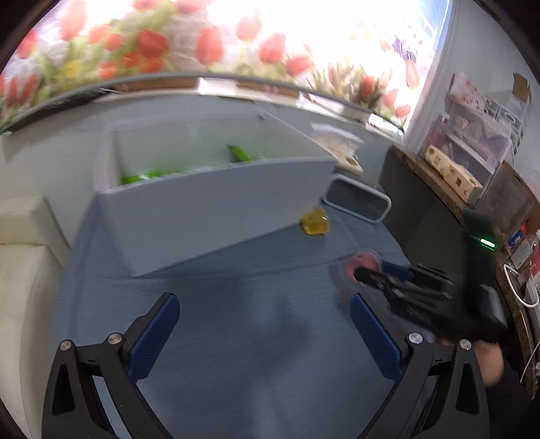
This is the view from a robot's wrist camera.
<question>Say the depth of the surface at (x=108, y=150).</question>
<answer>18 cm.</answer>
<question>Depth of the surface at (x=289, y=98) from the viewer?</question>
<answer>55 cm.</answer>
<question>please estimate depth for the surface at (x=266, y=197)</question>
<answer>24 cm.</answer>
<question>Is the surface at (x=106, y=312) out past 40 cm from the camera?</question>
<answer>Nope.</answer>
